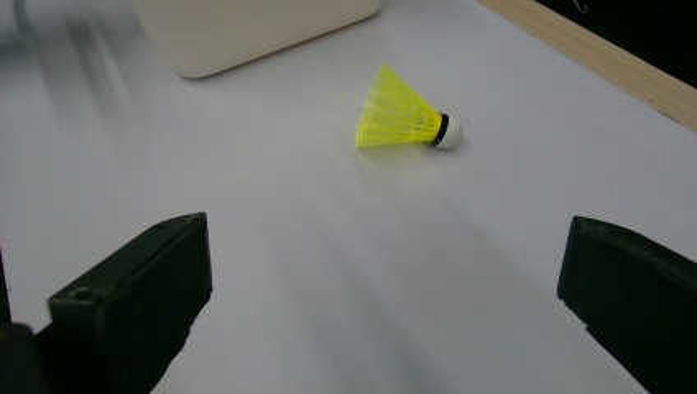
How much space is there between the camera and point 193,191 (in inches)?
10.56

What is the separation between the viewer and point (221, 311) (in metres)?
0.219

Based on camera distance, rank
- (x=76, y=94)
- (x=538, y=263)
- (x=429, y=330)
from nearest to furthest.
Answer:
1. (x=429, y=330)
2. (x=538, y=263)
3. (x=76, y=94)

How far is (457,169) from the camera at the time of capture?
0.277 metres

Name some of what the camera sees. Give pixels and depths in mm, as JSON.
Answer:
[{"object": "shuttlecock", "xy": [403, 117], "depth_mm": 267}]

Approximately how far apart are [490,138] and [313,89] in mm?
163

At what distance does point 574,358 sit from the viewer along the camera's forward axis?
200 millimetres

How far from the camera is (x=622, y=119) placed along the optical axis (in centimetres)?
30.9

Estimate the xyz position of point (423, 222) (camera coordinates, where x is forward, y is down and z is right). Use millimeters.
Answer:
(251, 17, 54)

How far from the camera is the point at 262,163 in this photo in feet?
0.926

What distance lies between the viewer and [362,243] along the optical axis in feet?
0.796

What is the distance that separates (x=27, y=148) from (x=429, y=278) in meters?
0.337

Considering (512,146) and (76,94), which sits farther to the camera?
(76,94)

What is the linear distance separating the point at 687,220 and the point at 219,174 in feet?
1.121

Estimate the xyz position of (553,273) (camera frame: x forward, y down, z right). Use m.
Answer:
(0.229, 0.049, 0.133)

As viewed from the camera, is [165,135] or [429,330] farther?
[165,135]

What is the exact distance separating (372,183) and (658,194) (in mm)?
212

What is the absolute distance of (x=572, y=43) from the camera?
1.340 feet
